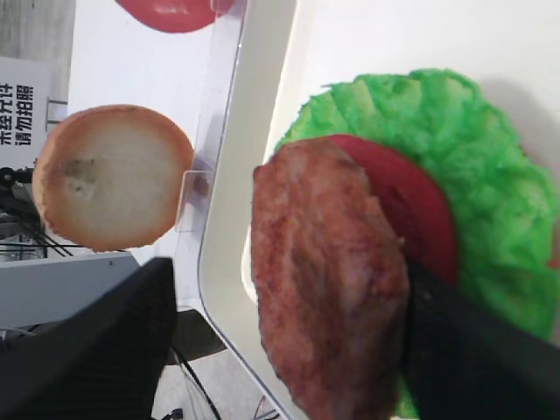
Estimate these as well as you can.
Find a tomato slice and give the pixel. (420, 219)
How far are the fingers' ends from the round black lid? I can't spot any round black lid.
